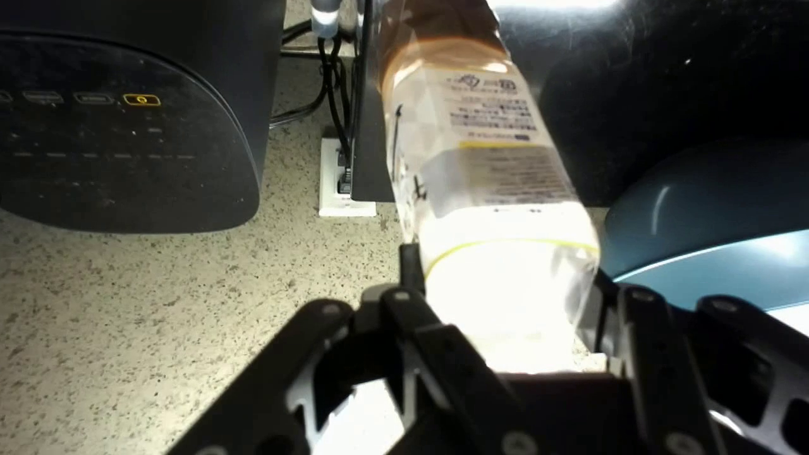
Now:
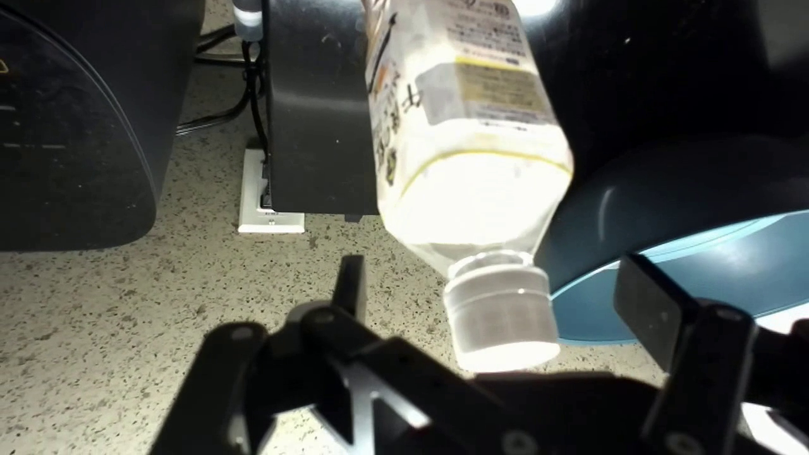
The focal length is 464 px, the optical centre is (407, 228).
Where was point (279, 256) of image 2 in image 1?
[354, 237]
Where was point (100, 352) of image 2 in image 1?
[214, 317]
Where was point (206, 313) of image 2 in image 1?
[296, 286]
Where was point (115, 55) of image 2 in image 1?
[234, 81]
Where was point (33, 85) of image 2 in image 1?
[177, 113]
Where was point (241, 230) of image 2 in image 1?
[322, 213]
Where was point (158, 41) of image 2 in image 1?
[258, 55]
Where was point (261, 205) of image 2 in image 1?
[338, 190]
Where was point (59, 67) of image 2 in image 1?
[199, 100]
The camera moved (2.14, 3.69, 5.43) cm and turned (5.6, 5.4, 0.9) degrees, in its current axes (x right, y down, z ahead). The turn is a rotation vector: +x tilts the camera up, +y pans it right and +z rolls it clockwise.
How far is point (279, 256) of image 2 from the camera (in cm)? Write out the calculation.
Same point in image 1: (354, 237)
Lens distortion: small
Corrected for the turn = (354, 237) rotated by (-5.6, -5.4, -0.9) degrees = (309, 284)
Shift in x = 309 - 279 = 30 px
Pixels from centre = 309 - 407 = -98 px
Depth = (focal length * move right - pixels from centre * move ahead) / shift = (464 * 2.14 - (-98) * 5.43) / 30 = (992.96 - (-532.14)) / 30 = 1525.1 / 30 = 50.8 cm
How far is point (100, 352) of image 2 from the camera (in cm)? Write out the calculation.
Same point in image 1: (214, 317)
Lens distortion: small
Corrected for the turn = (214, 317) rotated by (-5.6, -5.4, -0.9) degrees = (157, 374)
Shift in x = 157 - 100 = 57 px
Pixels from centre = 157 - 407 = -250 px
Depth = (focal length * move right - pixels from centre * move ahead) / shift = (464 * 2.14 - (-250) * 5.43) / 57 = (992.96 - (-1357.5)) / 57 = 2350.46 / 57 = 41.2 cm
